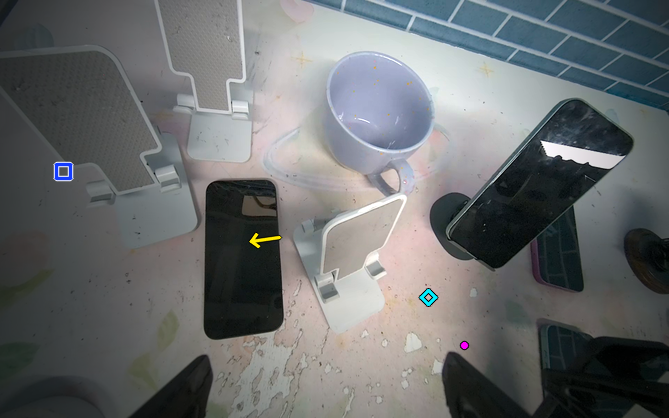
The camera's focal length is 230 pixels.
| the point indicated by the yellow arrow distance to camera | 10 inches |
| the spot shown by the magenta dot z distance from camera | 10 inches |
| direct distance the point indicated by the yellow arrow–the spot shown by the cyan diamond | 8 inches |
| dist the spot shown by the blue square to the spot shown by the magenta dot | 18 inches |
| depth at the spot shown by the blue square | 9 inches |
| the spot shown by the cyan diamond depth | 11 inches |
